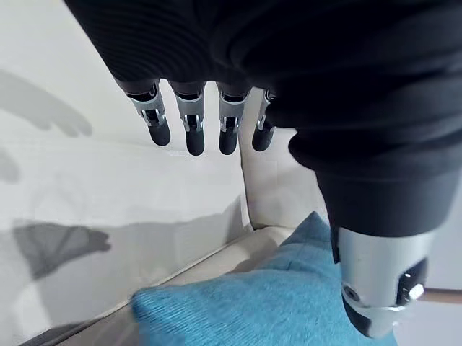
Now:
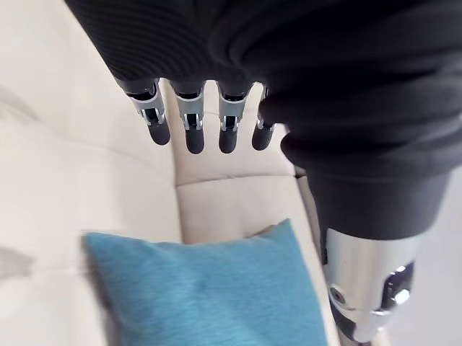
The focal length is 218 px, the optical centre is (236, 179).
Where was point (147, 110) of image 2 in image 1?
on the gripper
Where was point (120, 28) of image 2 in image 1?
on the gripper
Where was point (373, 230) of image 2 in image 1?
on the gripper
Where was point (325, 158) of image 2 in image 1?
on the gripper
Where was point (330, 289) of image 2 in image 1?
on the gripper
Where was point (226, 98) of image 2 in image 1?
on the gripper
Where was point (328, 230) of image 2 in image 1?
on the gripper
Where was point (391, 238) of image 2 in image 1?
on the gripper
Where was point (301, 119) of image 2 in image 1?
on the gripper
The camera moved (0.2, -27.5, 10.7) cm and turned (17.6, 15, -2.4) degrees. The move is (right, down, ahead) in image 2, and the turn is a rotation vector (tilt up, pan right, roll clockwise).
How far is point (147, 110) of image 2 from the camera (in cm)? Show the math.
Match in image 1: it moves with the camera, so can't triangulate
Depth: about 13.7 cm
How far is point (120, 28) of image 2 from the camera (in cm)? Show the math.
Match in image 1: it moves with the camera, so can't triangulate
Depth: about 6.7 cm
